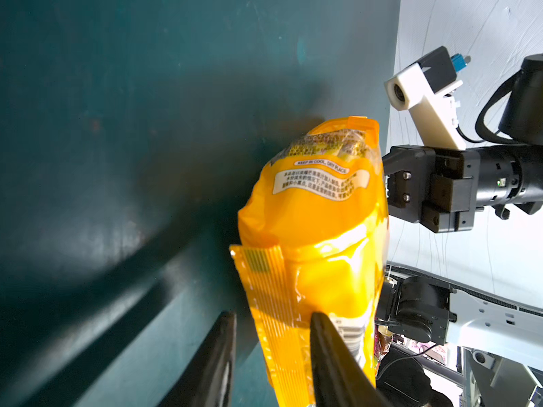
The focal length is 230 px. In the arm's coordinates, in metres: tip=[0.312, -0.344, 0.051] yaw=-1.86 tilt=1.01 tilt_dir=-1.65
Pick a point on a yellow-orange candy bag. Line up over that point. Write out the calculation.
Yellow-orange candy bag: at (310, 255)
Where the gripper would land: (275, 327)
Gap right in the picture ≈ 0.003 m
Gap up in the picture ≈ 0.034 m
Picture right, in the arm's axes = (cos(yaw), sin(yaw)) = (cos(-1.86), sin(-1.86)) = (-0.285, -0.958)
Picture up, in the arm's axes = (-sin(yaw), cos(yaw)) = (0.958, -0.285)
Move = gap right * picture right + gap up * picture up = 0.003 * (-0.285, -0.958) + 0.034 * (0.958, -0.285) = (0.032, -0.013) m
New position = tip + move = (0.312, -0.344) + (0.032, -0.013) = (0.344, -0.357) m
Length of the move = sqrt(0.032^2 + (-0.013)^2) = 0.035 m
Lined up to begin with (within 0.02 m)? 0.035 >= 0.02, so no
